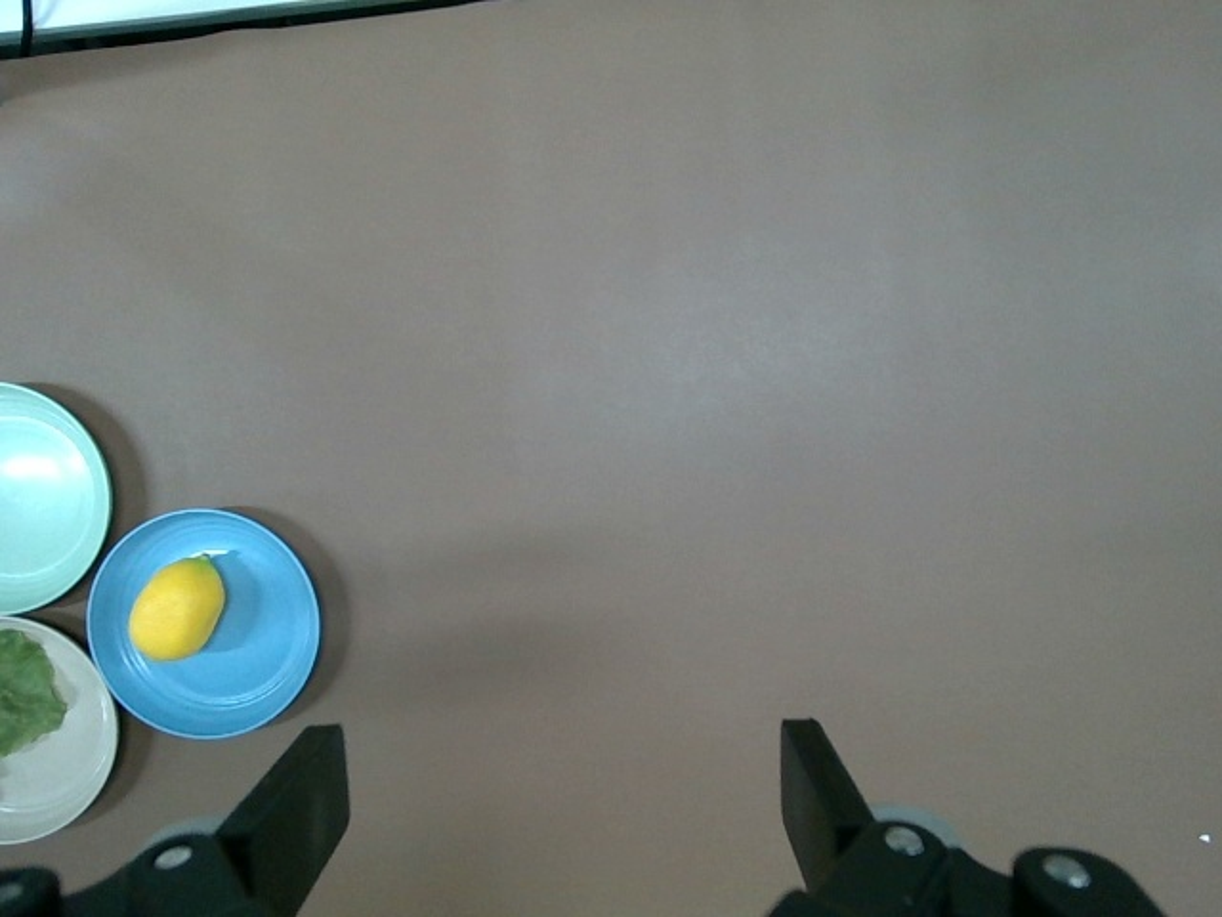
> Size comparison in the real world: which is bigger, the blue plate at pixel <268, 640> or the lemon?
The blue plate.
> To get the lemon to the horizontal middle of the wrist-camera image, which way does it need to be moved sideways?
Right.
